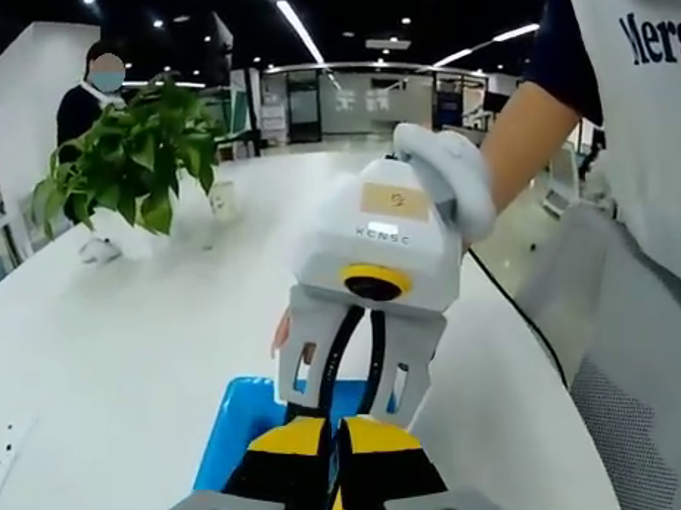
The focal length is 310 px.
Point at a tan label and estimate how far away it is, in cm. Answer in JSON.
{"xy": [386, 199], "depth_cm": 11.6}
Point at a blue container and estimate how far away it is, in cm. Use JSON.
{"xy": [248, 410], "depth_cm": 22.5}
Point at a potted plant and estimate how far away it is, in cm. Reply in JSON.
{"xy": [127, 167], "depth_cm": 39.5}
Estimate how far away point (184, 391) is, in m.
0.27
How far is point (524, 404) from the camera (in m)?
0.23
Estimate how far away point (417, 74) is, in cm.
492.9
